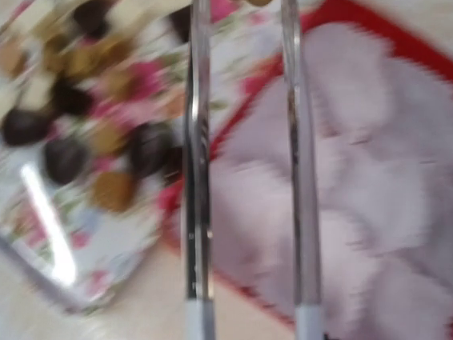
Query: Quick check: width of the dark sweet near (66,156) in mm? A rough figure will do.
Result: 30
